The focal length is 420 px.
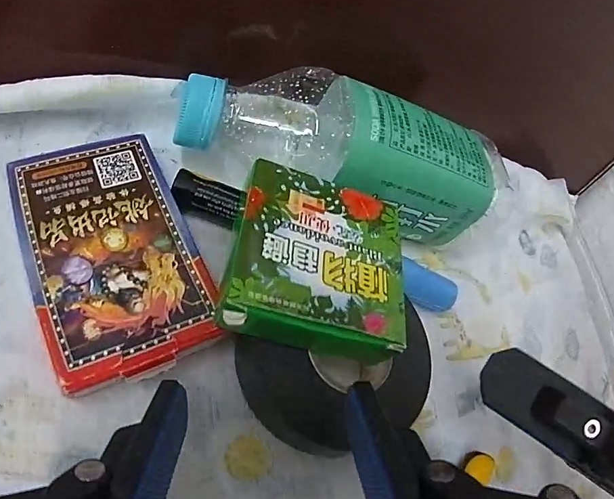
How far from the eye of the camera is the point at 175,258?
0.132 m

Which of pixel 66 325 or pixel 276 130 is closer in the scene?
pixel 66 325

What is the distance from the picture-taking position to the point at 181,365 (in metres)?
0.132

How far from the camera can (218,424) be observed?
0.415 ft

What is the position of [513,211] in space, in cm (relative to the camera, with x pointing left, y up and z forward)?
(-13.9, 2.8, 25.5)

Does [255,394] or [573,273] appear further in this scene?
[573,273]

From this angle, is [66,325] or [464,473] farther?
[66,325]

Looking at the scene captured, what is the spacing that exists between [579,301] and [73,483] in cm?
32.9

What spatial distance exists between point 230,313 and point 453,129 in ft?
0.433

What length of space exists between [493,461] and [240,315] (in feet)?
0.424

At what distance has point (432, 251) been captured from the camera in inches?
8.40

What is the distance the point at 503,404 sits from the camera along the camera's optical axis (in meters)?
0.107

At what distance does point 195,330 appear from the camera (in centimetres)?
12.3

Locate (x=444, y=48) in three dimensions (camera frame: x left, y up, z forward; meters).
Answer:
(-0.067, 0.097, 0.176)

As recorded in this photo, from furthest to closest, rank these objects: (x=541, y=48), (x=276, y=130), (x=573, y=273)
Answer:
(x=573, y=273), (x=541, y=48), (x=276, y=130)

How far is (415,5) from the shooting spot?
6.07 inches

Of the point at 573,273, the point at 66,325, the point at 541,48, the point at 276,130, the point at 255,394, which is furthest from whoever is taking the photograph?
the point at 573,273

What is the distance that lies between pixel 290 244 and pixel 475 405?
0.405 ft

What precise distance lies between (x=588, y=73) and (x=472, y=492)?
0.813ft

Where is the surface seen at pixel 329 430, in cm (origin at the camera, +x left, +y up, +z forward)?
(-0.8, -5.8, 12.6)

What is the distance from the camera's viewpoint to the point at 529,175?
25.5cm

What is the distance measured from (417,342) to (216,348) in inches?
2.90

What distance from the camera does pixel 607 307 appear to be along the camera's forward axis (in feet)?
1.047
